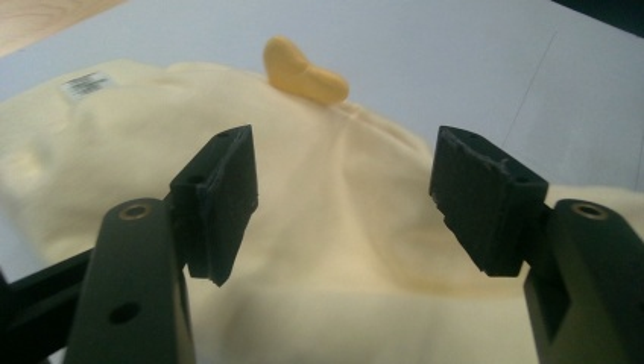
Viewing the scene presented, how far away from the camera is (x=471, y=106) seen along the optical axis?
0.830 ft

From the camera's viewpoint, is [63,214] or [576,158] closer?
[63,214]

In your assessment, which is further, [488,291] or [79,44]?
[79,44]

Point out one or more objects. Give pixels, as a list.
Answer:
- white label (85, 84)

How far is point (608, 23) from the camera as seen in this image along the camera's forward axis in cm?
35.2

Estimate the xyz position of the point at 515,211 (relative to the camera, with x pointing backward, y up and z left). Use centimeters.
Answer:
(-8.1, -0.7, -4.8)

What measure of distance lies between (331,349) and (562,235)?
0.335ft

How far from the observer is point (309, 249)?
16.1 centimetres

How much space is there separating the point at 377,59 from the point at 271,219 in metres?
0.172

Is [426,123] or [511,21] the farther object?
[511,21]

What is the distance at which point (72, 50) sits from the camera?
0.222 metres

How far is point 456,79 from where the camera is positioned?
26.8 centimetres

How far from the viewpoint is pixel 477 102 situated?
10.10 inches

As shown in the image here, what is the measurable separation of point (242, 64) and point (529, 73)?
0.799 feet

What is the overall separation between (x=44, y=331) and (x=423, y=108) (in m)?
0.239

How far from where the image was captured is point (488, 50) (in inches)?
11.56

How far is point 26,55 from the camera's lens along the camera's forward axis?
8.41 inches

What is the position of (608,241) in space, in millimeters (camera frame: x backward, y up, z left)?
(-65, -12, -57)
